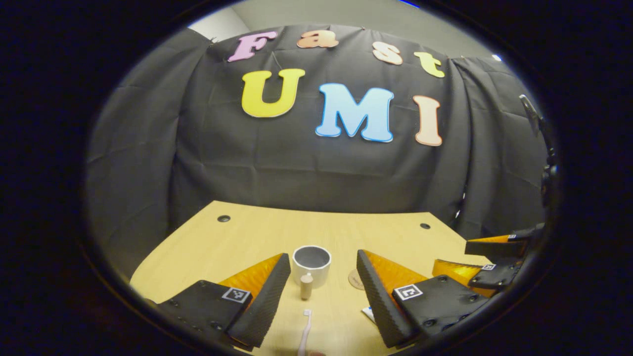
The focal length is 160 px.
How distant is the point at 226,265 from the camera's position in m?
0.311

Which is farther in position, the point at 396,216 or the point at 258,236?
the point at 396,216

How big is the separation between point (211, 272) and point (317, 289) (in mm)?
270

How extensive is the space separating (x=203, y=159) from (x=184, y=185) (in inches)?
9.18

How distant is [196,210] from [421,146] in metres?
1.257

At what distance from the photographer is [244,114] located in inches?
22.60

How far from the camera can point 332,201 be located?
709 millimetres

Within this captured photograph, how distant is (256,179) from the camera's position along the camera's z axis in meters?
0.661

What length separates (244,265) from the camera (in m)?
0.331

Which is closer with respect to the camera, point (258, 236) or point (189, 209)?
point (258, 236)

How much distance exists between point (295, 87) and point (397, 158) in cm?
57.6

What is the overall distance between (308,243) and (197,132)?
2.495ft

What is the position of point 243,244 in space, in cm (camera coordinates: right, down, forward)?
(-23.0, 22.1, 41.9)

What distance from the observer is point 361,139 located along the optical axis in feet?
2.081

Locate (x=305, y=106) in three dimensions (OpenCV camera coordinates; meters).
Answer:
(-0.049, -0.356, 0.578)

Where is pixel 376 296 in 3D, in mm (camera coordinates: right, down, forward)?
(35, 77, 66)

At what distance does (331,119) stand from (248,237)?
588mm

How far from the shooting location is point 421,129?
60.3 cm

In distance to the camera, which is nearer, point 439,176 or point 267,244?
point 267,244

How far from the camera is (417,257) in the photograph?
1.246 ft

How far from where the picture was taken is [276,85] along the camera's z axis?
543 millimetres
